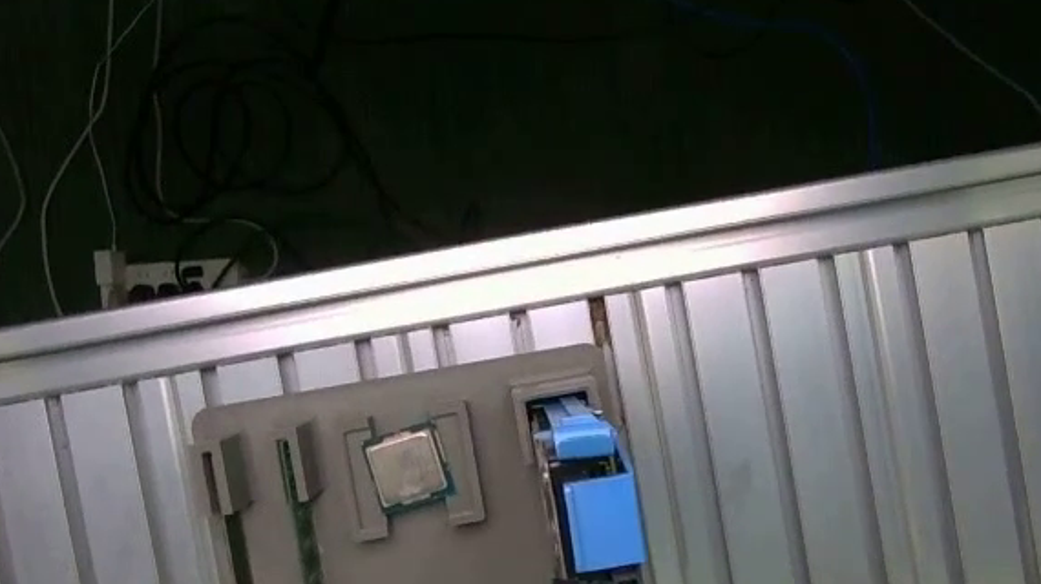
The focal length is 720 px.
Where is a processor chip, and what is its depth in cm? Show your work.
Location: (406, 462)
Opposite edges: (397, 432), (418, 502)
Span in pixels = sqrt((418 - 397)**2 + (502 - 432)**2) = 73 px
Actual span ~ 3.5 cm
Depth = focal length * actual span / span in pixels = 720 * 3.5 / 73 = 34.5 cm
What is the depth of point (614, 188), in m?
1.178
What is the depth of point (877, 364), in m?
0.371
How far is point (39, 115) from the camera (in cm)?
118.9
